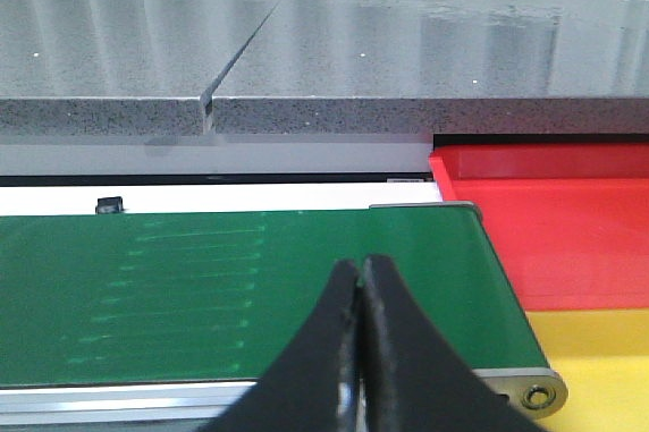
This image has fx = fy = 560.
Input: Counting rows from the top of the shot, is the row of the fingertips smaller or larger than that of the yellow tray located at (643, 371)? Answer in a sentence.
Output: The row number is smaller for the fingertips.
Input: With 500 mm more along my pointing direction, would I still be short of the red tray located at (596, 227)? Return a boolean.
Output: false
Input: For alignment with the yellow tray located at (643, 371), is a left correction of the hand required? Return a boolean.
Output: false
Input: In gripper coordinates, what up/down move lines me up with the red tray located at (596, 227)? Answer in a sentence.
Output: The gripper should go 165 mm down.
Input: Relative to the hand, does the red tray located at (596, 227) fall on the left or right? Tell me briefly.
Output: My answer: right.
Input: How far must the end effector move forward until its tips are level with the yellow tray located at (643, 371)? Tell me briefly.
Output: 177 mm or so.
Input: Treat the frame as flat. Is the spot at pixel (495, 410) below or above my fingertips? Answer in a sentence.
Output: In the frame, the spot at pixel (495, 410) is below the fingertips.
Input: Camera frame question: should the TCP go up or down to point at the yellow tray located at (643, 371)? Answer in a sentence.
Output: Nudge it down.
